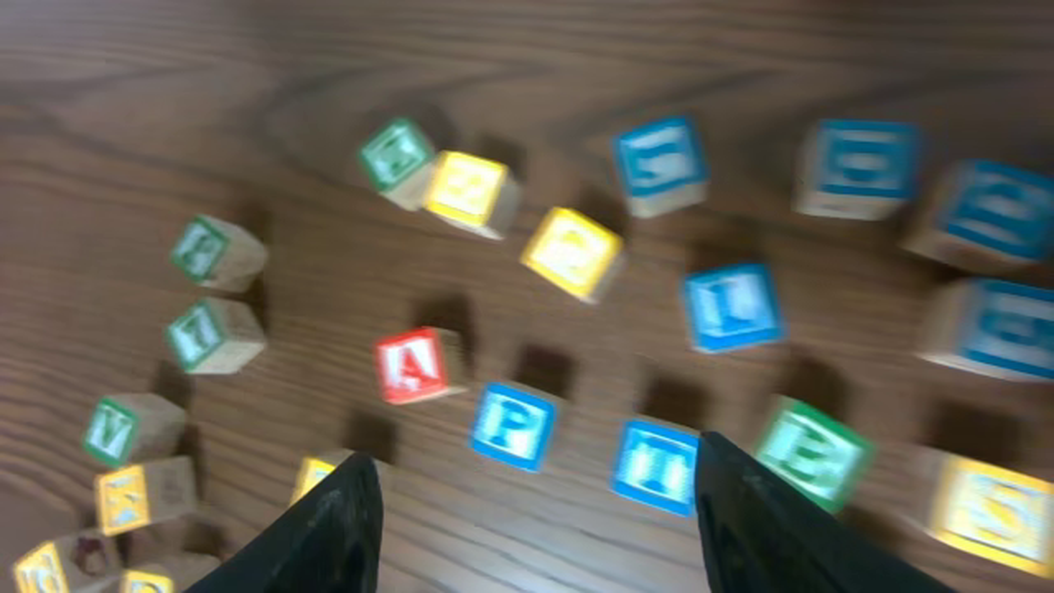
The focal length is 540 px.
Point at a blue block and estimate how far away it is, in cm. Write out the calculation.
Location: (652, 478)
Opposite edges: (650, 504), (669, 427)
Size in pixels = √((669 - 650)² + (504 - 427)²) = 79 px
Real size ≈ 3.1 cm
Depth = focal length × real size / size in pixels = 540 × 3.1 / 79 = 21.2 cm
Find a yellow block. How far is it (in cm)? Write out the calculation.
Location: (990, 519)
Opposite edges: (987, 558), (1013, 472)
Size in pixels = √((1013 - 987)² + (558 - 472)²) = 90 px
Real size ≈ 3.0 cm
Depth = focal length × real size / size in pixels = 540 × 3.0 / 90 = 18.0 cm
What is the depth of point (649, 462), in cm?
20.9
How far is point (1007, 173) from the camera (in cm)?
19.0
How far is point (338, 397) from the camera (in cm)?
28.3
